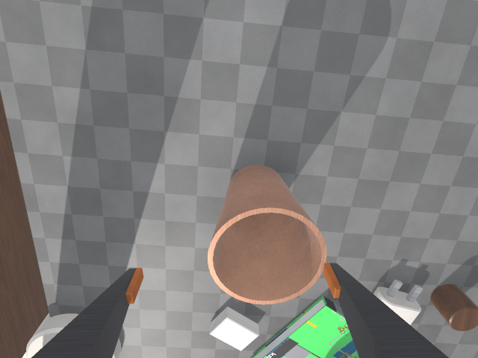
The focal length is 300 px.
teleop check: sideways distance from claw to the cylinder?
right: 20.6 centimeters

Moving forward 20 centimeters along where it's aimed, does the hand stay short of the cylinder? Yes or no?
no

How far ahead of the fingertips, along the approach axis, is the plug?
11.2 centimeters

My fingers vs the cup: how far apart, left to right?
right: 2.5 centimeters

For alignment with the plug, what lateral step should the arm take?
right: 16.1 centimeters

What is the distance that the fingertips are from the block at (x=234, y=329)?
20.7 centimeters

From the TCP, which is closer: the point at (x=461, y=198) or the point at (x=322, y=78)?
the point at (x=322, y=78)

